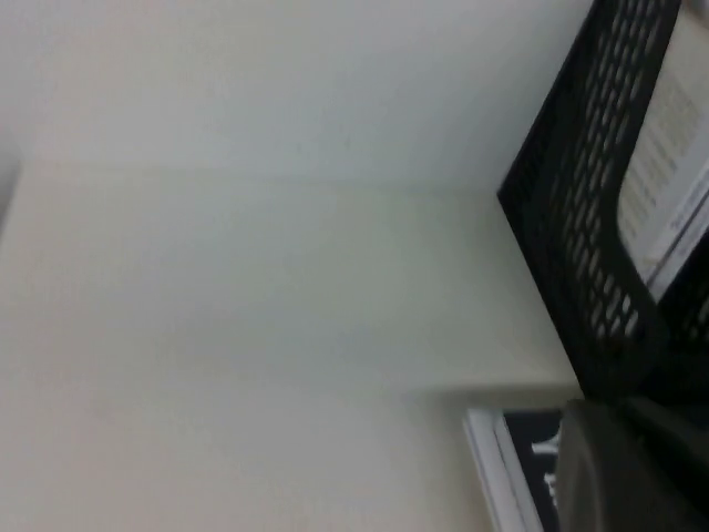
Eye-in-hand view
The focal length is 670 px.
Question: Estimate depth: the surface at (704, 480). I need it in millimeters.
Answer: 85

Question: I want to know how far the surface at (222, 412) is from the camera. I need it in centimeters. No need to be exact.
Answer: 43

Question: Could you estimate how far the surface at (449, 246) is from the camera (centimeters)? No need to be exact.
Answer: 60

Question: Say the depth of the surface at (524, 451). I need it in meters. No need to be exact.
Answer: 0.41

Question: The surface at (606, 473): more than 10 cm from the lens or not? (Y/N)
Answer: N

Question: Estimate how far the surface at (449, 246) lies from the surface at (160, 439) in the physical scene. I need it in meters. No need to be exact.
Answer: 0.31

